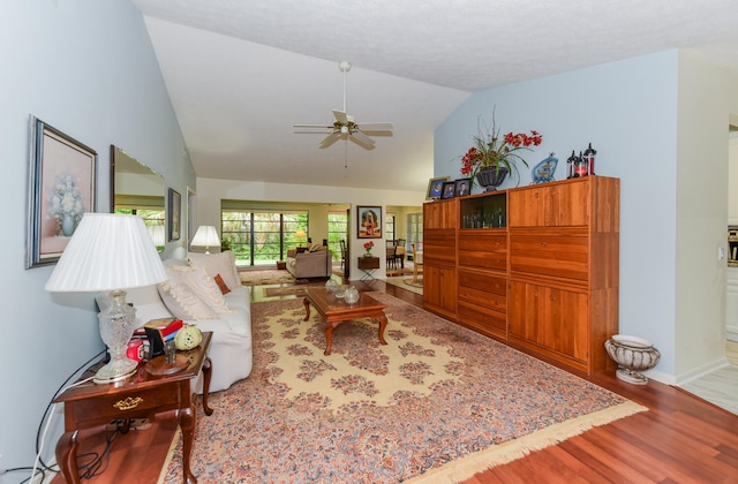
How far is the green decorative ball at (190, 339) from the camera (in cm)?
176.0
